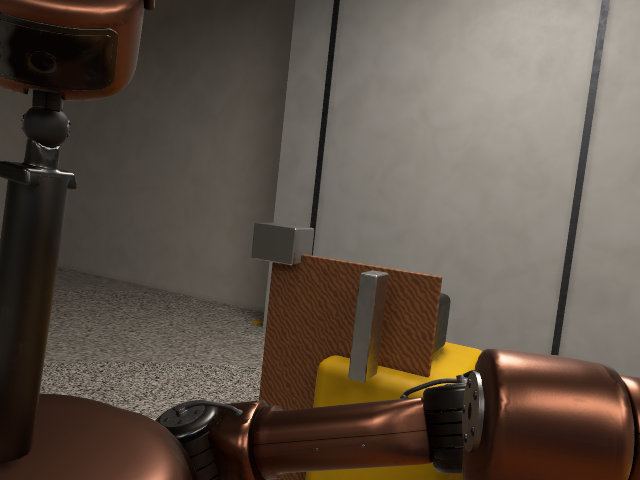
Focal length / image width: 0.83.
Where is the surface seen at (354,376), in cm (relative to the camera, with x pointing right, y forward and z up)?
(14.3, 222.0, -56.4)

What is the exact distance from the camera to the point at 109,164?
8.007m

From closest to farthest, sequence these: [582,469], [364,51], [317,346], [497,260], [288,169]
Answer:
[582,469] → [317,346] → [497,260] → [364,51] → [288,169]

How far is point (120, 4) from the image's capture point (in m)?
0.431

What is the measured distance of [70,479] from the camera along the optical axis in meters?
0.517

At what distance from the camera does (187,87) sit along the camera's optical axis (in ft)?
24.049

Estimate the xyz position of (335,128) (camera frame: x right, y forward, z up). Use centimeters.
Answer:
(16.2, 561.4, 116.5)

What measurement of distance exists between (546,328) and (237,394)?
2.754 meters

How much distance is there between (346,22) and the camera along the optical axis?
552.9cm

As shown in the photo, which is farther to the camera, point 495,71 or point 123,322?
point 123,322

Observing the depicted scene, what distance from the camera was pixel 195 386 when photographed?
411.3 cm

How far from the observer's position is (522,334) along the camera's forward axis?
485.5 centimetres

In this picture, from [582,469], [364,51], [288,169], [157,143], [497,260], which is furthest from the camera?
[157,143]

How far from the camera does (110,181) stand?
8.007 m

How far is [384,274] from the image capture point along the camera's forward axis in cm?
225.1

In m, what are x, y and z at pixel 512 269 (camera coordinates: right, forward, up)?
(1.748, 4.878, -0.268)

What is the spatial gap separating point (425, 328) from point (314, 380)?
625mm

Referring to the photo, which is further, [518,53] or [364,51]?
[364,51]

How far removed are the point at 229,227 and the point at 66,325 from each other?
2.407 meters

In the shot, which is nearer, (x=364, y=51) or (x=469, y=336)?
(x=469, y=336)

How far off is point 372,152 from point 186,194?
3.074 metres

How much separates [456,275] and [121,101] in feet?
18.249

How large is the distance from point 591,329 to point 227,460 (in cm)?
465.6
